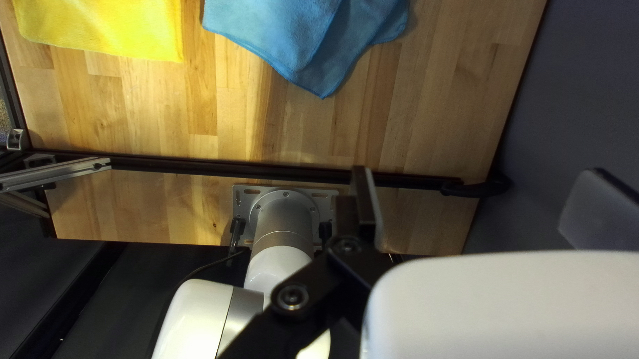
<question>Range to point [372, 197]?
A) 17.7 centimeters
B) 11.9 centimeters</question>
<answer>B)</answer>
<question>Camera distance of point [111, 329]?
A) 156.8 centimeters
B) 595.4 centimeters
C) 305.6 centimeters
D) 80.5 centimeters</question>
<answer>D)</answer>
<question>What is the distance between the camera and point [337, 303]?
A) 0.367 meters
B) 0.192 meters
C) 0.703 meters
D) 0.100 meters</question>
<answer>D)</answer>
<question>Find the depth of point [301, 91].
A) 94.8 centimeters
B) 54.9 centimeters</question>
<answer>B)</answer>
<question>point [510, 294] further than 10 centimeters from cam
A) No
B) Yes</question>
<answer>A)</answer>
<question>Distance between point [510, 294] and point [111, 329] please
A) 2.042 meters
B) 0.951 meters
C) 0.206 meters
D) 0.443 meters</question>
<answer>B)</answer>
